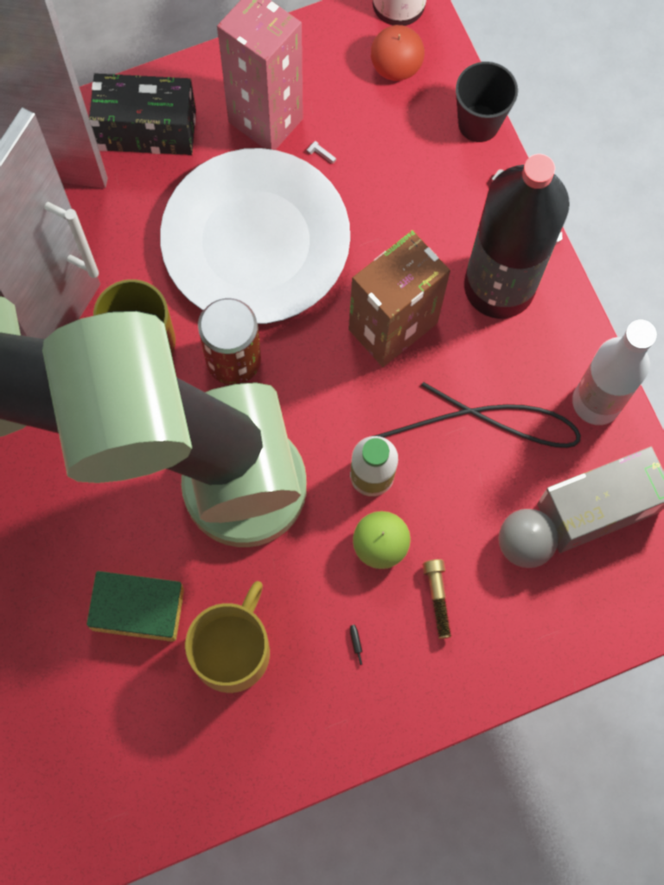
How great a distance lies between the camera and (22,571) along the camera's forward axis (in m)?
1.60

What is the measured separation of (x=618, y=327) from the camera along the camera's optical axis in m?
2.38

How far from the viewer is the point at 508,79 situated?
169.6 cm

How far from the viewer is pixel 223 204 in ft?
5.66

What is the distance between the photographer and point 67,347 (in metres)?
1.19

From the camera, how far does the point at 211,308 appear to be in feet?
5.13

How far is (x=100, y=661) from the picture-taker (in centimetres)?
157.8

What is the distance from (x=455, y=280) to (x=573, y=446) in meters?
0.25

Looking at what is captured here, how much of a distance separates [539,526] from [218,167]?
23.32 inches

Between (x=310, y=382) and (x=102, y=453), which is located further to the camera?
(x=310, y=382)

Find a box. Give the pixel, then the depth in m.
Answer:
(262, 70), 1.566 m

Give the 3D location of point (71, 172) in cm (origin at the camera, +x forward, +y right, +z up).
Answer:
(170.0, -31.6, 32.7)

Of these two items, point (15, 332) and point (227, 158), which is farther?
point (227, 158)

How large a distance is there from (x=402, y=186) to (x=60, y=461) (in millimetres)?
538

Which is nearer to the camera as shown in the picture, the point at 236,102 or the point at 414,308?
the point at 414,308

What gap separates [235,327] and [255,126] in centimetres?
30.1

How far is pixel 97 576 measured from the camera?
5.141 feet

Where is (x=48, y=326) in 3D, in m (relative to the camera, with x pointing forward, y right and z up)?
(1.600, -0.323, 0.132)
